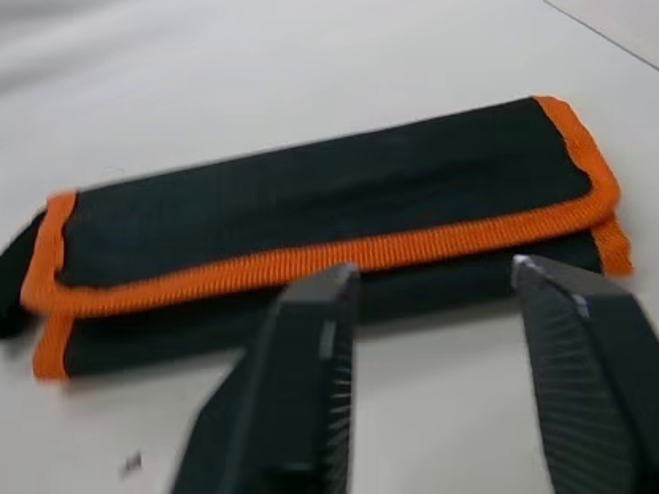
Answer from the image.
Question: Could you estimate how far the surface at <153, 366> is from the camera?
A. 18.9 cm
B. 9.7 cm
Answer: A.

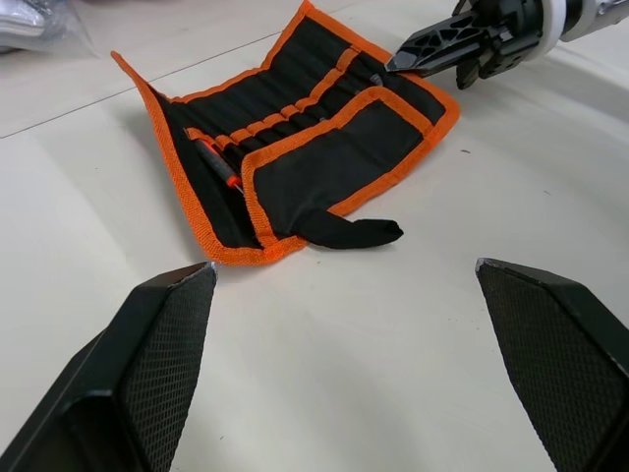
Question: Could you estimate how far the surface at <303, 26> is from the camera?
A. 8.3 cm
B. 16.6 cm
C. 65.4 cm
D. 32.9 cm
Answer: D.

